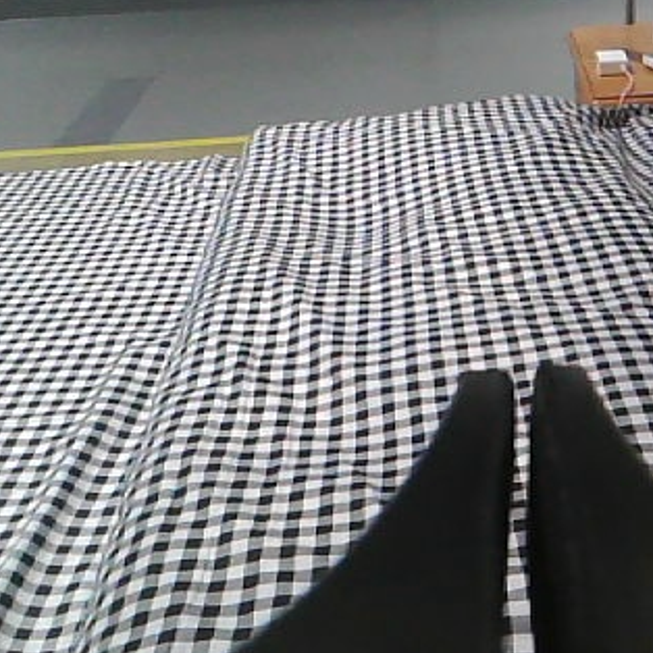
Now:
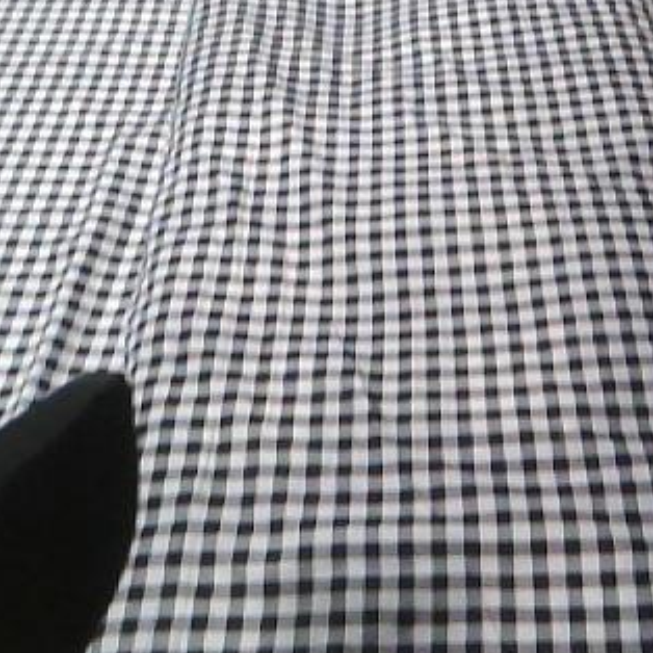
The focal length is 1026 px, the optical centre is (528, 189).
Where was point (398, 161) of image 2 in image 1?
[408, 318]
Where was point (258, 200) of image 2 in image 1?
[266, 362]
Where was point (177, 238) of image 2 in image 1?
[181, 398]
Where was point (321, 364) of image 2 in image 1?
[329, 484]
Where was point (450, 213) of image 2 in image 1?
[462, 347]
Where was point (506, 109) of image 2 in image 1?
[514, 271]
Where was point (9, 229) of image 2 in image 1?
[8, 432]
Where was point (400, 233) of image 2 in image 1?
[411, 369]
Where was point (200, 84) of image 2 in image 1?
[212, 283]
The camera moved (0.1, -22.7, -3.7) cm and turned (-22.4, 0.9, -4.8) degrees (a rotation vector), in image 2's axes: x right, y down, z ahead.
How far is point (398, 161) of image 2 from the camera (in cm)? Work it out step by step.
Same point in image 1: (408, 318)
Lens distortion: small
Without the rotation = (408, 318) rotated by (22.4, -0.9, 4.8) degrees = (394, -102)
Shift in y = -102 - 161 = -263 px
Pixels from centre = -102 - 189 = -291 px
Depth = (focal length * move down - pixels from centre * move ahead) / shift = (1026 * (-22.7) - (-291) * (-3.7)) / (-263) = (-23290.2 - 1076.7) / (-263) = -24366.9 / (-263) = 92.6 cm
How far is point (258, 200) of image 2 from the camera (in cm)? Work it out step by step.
Same point in image 1: (266, 362)
Lens distortion: small
Without the rotation = (266, 362) rotated by (22.4, -0.9, 4.8) degrees = (248, -68)
Shift in y = -68 - 200 = -268 px
Pixels from centre = -68 - 189 = -257 px
Depth = (focal length * move down - pixels from centre * move ahead) / shift = (1026 * (-22.7) - (-257) * (-3.7)) / (-268) = (-23290.2 - 950.9) / (-268) = -24241.1 / (-268) = 90.5 cm
